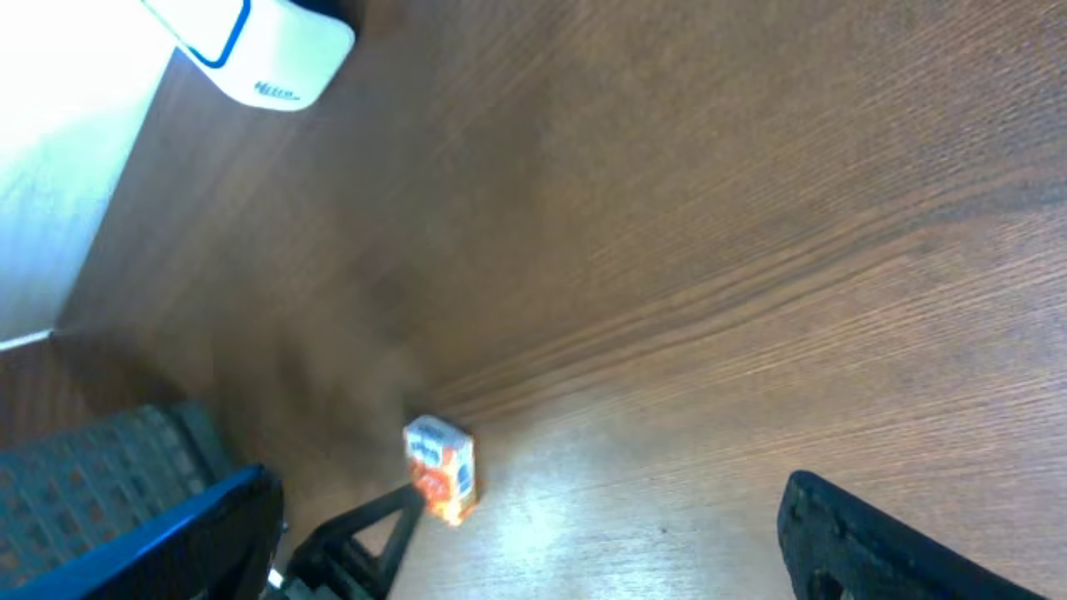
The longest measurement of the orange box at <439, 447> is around 8.1 cm.
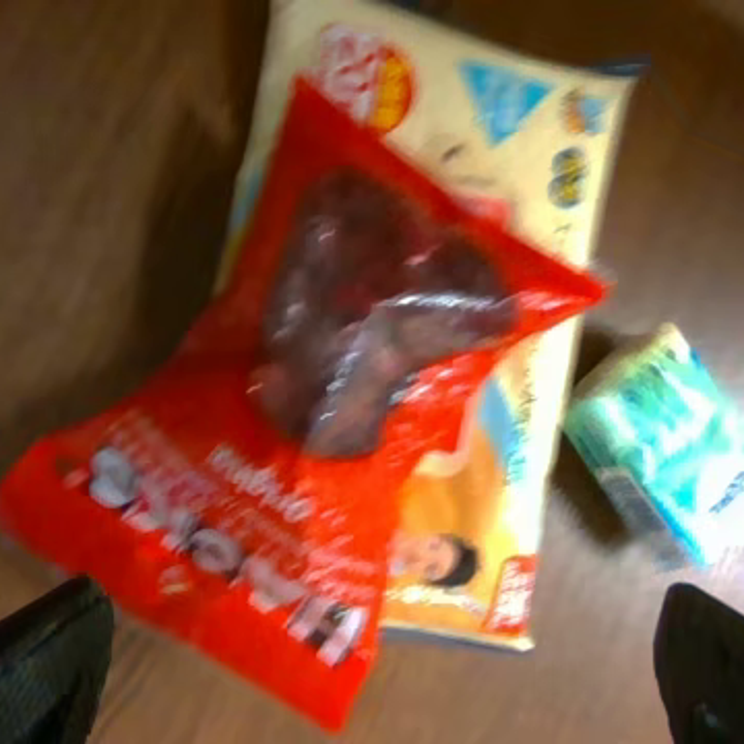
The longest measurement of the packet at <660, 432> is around 8.5 cm.
